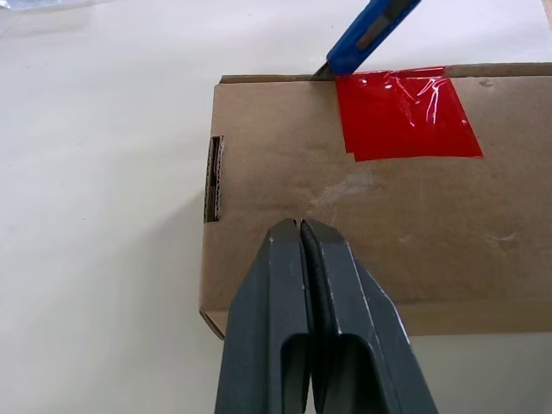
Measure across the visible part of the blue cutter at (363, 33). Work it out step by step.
True span ≈ 1.2 cm
Opposite edges: (352, 22), (377, 46)
Span in the image = √((377 − 352)² + (46 − 22)²) = 35 px
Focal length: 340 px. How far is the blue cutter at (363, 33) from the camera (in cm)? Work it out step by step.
Depth = focal length × true span ÷ span in the image = 340 × 1.2 ÷ 35 = 11.7 cm
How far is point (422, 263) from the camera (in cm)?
9.4
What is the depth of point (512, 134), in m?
0.116
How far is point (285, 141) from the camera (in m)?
0.118
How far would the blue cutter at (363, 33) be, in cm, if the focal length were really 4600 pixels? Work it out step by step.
Depth = focal length × true span ÷ span in the image = 4600 × 1.2 ÷ 35 = 157.7 cm
